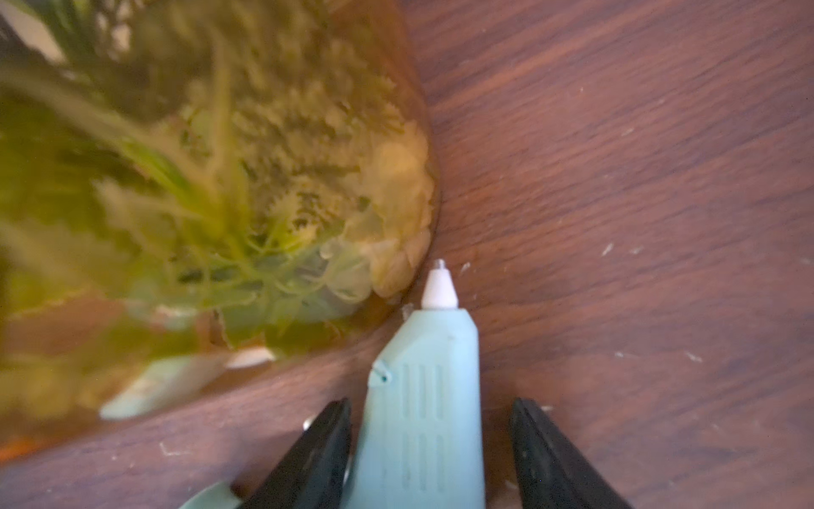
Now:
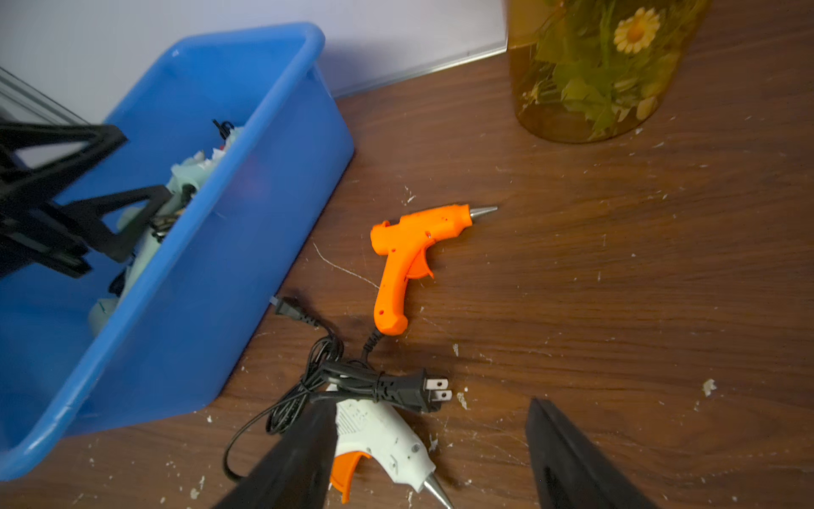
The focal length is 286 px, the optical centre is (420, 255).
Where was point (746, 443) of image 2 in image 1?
out of view
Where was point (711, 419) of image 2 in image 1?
out of view
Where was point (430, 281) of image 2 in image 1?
out of view
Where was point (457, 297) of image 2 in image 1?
out of view
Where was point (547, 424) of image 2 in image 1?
on the gripper
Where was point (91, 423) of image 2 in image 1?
out of view
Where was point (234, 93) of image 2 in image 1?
out of view
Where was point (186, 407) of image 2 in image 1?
out of view
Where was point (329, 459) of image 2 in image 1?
on the gripper
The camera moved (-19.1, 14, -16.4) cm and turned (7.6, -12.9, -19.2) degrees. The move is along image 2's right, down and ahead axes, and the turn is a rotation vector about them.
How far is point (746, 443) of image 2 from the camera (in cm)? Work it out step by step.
Same point in image 1: out of view, so can't triangulate
Depth by eye ≈ 16.8 cm
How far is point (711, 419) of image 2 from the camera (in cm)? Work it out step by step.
Same point in image 1: out of view, so can't triangulate
Depth by eye ≈ 17.7 cm
